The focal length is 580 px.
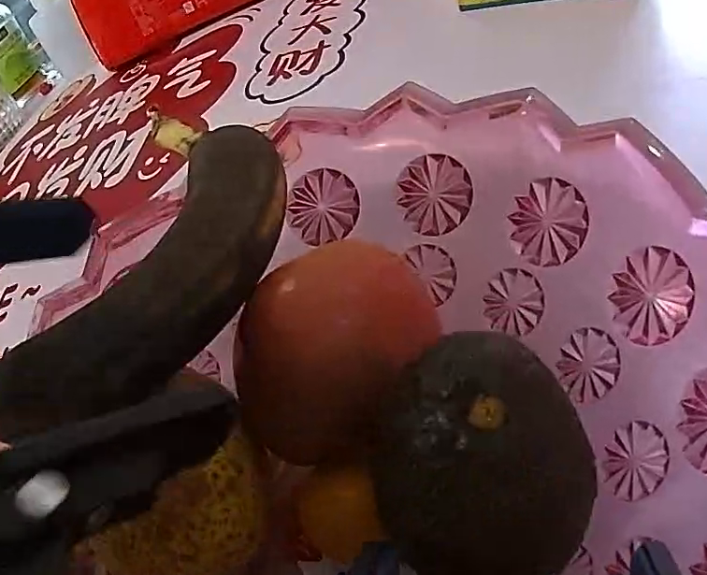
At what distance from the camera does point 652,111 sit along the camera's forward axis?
0.257 meters

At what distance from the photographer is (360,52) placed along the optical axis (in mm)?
377

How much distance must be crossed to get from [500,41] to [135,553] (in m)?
0.337

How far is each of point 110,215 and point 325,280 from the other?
264 millimetres

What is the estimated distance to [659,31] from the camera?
0.304 meters

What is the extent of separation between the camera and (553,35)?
32.6 cm

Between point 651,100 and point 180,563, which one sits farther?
point 651,100

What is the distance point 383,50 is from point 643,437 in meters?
0.315

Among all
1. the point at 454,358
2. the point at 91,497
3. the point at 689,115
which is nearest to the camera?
the point at 91,497

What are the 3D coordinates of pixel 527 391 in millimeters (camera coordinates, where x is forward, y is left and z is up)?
(106, -34, -20)

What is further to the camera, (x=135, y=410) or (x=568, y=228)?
(x=568, y=228)

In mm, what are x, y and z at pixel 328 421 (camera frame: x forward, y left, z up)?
(150, 7, -35)

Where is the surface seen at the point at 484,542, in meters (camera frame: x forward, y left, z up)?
(0.109, -0.026, -0.054)

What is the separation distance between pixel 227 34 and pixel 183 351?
0.440m

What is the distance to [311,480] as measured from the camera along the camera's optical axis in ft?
0.529

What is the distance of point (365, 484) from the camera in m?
0.152

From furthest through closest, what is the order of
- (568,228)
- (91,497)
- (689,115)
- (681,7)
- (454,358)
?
(681,7) > (689,115) > (568,228) > (454,358) > (91,497)

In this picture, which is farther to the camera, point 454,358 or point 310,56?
point 310,56

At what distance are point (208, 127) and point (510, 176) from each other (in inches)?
10.37

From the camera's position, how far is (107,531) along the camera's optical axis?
137 millimetres

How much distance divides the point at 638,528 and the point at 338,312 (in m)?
0.100

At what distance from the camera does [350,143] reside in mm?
208

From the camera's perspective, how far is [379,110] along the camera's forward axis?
20.1cm
